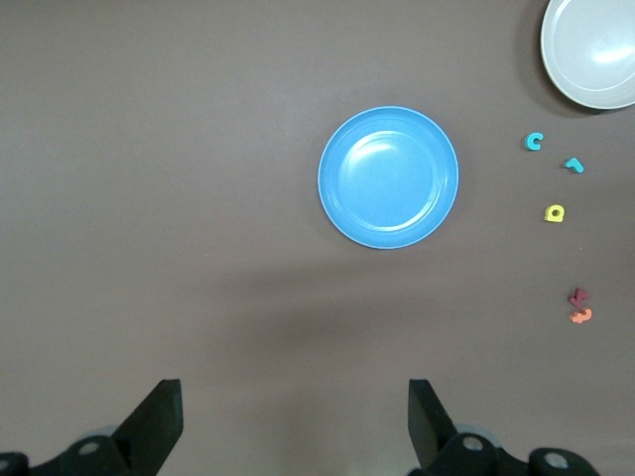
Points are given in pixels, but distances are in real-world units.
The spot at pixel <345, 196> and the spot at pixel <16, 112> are 0.479 m apart.
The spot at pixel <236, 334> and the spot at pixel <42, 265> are 0.308 m apart.
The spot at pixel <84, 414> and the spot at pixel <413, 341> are 0.535 m apart.
